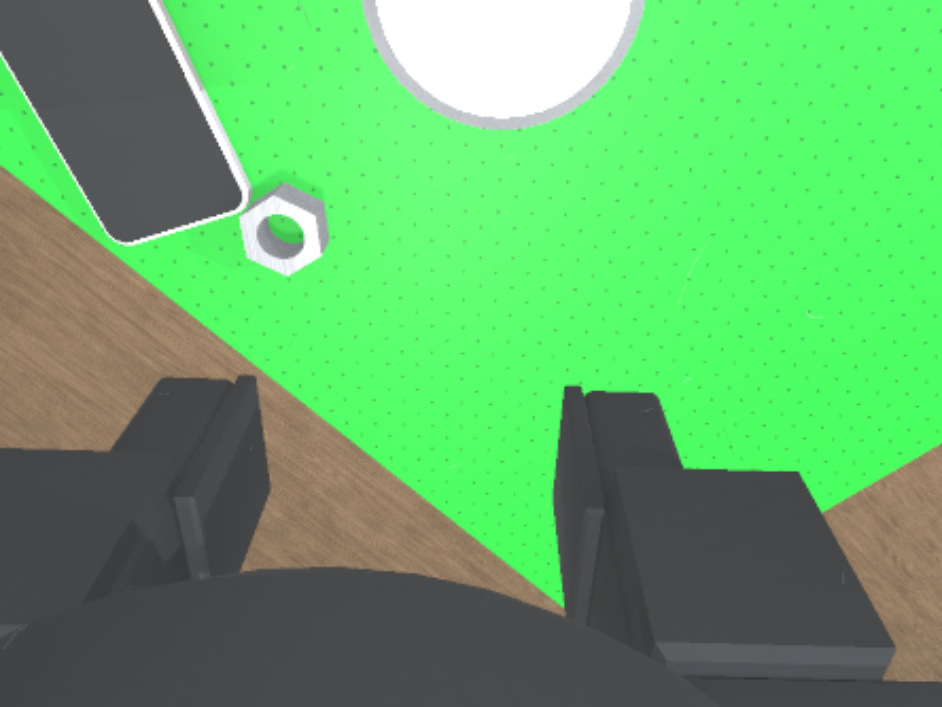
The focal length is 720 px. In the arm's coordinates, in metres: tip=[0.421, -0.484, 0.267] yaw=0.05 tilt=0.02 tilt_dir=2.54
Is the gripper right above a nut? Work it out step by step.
Nut: at (276, 247)
Where the gripper would land: (468, 104)
Error right in the image ≈ -0.082 m
Error up in the image ≈ -0.063 m
Image right, in the arm's axes = (cos(yaw), sin(yaw)) = (cos(0.05), sin(0.05)) = (0.999, 0.050)
Image up, in the arm's axes = (-sin(yaw), cos(yaw)) = (-0.050, 0.999)
Move = error right * image right + error up * image up = -0.082 * (0.999, 0.050) + (-0.063) * (-0.050, 0.999) = (-0.079, -0.067) m
Goal = tip + move = (0.421, -0.484) + (-0.079, -0.067) = (0.342, -0.551) m
Length of the move = sqrt((-0.079)^2 + (-0.067)^2) = 0.104 m
Lined up (within 0.02 m)? 0.104 >= 0.02, so no
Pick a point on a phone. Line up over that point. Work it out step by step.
Phone: at (90, 41)
Where the gripper would land: (468, 104)
Error right in the image ≈ -0.146 m
Error up in the image ≈ 0.020 m
Image right, in the arm's axes = (cos(yaw), sin(yaw)) = (cos(0.05), sin(0.05)) = (0.999, 0.050)
Image up, in the arm's axes = (-sin(yaw), cos(yaw)) = (-0.050, 0.999)
Move = error right * image right + error up * image up = -0.146 * (0.999, 0.050) + 0.020 * (-0.050, 0.999) = (-0.147, 0.013) m
Goal = tip + move = (0.421, -0.484) + (-0.147, 0.013) = (0.274, -0.471) m
Length of the move = sqrt((-0.147)^2 + 0.013^2) = 0.148 m
Already lined up (within 0.02 m)? 0.148 >= 0.02, so no
